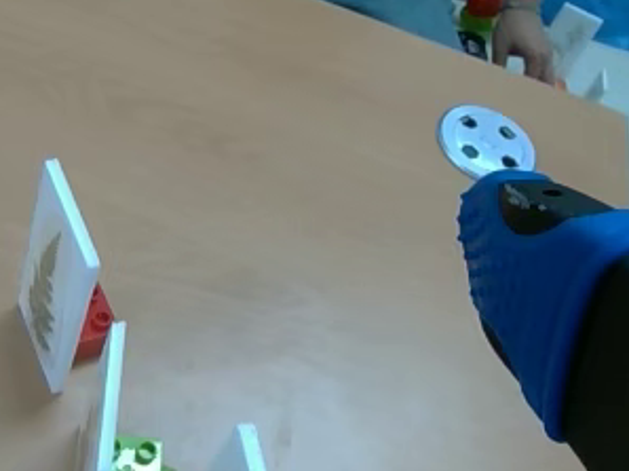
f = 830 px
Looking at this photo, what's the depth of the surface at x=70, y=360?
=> Approximately 387 mm.
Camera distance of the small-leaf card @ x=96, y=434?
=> Approximately 344 mm.
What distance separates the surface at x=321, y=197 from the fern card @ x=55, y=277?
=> Approximately 220 mm.
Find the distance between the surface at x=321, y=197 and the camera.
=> Approximately 548 mm.
